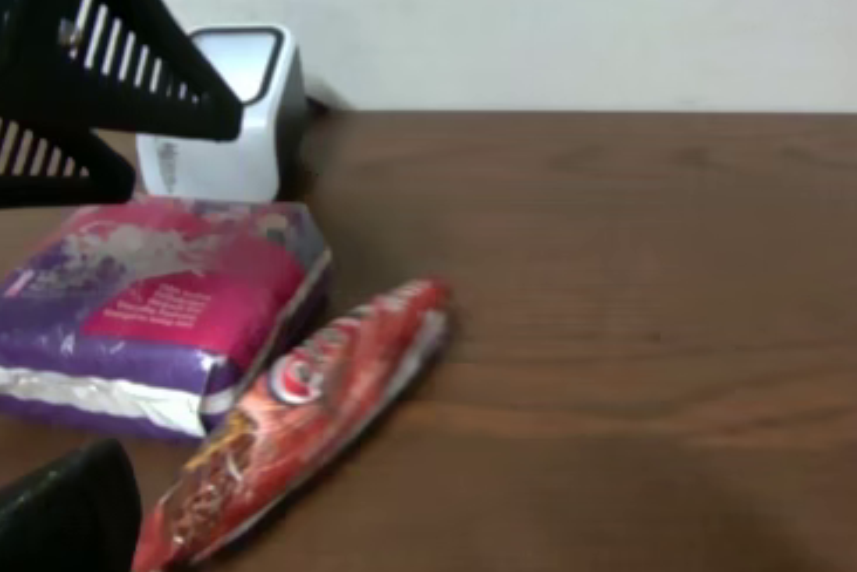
If the camera pans steadily, which direction, left or right, makes the purple-pink pack at (169, 291) drop out of view soonest? Right.
Which is horizontally closer to the left edge of the image, the red wrapper at (305, 409) or the purple-pink pack at (169, 291)? The purple-pink pack.
